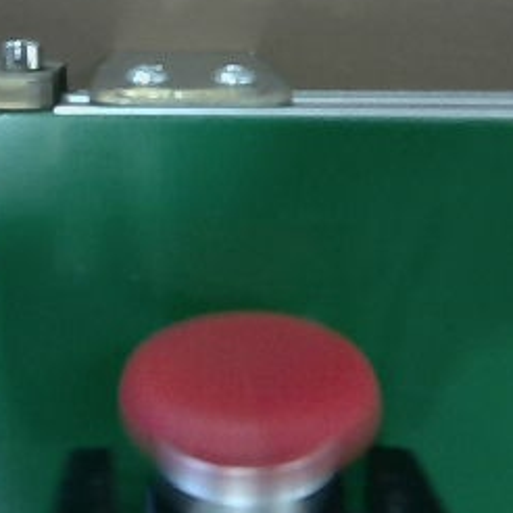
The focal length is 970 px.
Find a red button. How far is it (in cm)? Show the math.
Position in the image: (230, 391)
Endpoints: (122, 382), (380, 399)
Apparent size = √((380 − 122)² + (399 − 382)²) = 259 px
Real size ≈ 3.9 cm
Distance from the camera = focal length × real size / apparent size = 970 × 3.9 / 259 = 14.6 cm
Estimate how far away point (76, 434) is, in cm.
17.3
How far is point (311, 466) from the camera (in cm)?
13.5
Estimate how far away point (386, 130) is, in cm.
16.0
